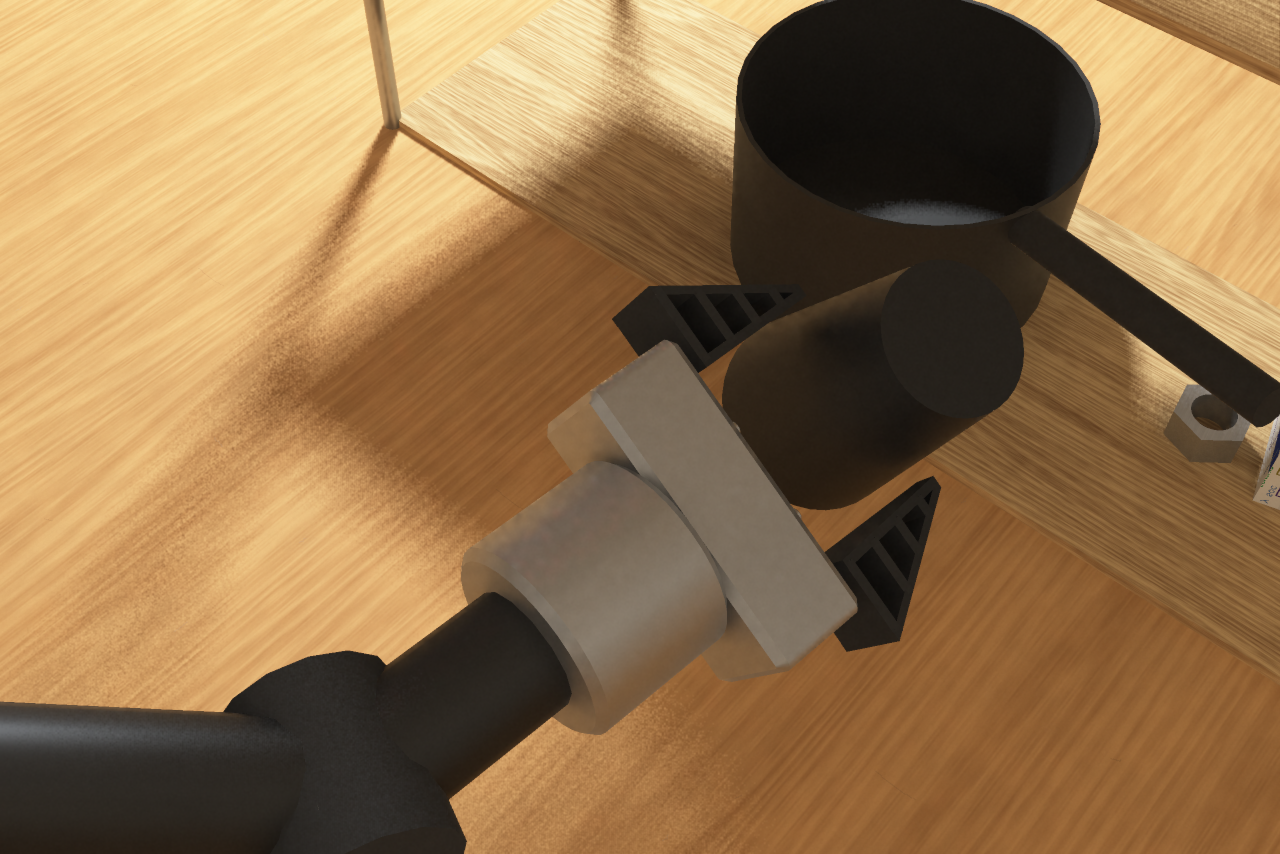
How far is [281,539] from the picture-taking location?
0.794 meters

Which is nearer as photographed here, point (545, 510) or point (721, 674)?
point (545, 510)

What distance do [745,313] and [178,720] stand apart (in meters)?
0.221

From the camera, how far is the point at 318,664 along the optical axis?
0.423 meters

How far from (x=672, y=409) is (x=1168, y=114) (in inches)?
26.42

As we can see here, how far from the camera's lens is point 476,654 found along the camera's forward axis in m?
0.432

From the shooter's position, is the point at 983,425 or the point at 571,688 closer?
the point at 571,688

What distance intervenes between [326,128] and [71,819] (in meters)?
0.690

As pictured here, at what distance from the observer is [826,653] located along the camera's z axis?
0.754 m

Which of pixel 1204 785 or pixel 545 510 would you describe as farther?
pixel 1204 785

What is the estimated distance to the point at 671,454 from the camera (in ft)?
1.516

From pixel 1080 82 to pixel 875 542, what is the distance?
453mm

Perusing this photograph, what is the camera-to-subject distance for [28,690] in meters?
0.739

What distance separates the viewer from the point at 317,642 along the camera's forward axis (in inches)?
29.78

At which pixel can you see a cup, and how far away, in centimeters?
[873, 380], 47.8 centimeters

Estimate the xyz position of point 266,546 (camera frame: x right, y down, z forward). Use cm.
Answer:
(-19.7, 6.3, 79.1)

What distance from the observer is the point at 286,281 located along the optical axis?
0.907m

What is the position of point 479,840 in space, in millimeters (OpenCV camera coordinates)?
(-74, 191, 694)
